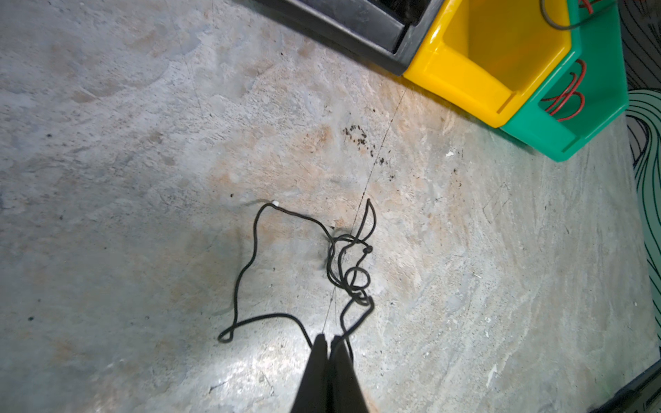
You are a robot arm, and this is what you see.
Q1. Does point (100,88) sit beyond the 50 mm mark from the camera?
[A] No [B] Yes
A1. [B] Yes

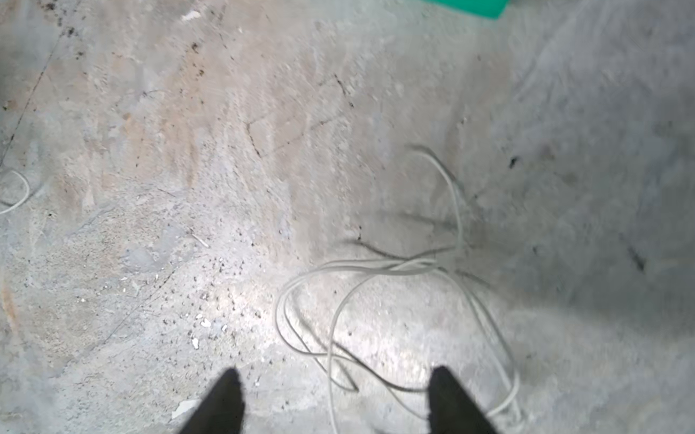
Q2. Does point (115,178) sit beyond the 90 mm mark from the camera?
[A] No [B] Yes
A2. [B] Yes

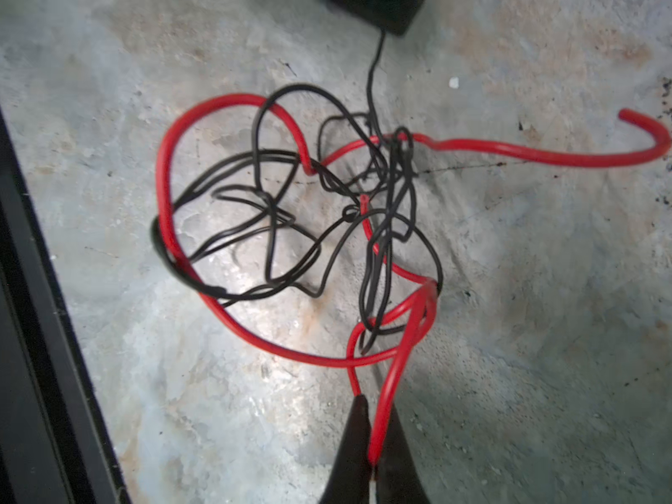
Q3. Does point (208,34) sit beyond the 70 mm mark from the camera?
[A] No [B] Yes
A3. [B] Yes

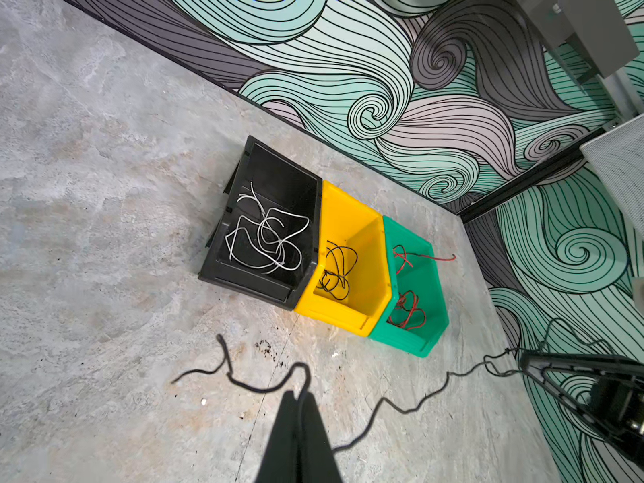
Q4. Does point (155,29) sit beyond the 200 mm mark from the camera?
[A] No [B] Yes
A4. [B] Yes

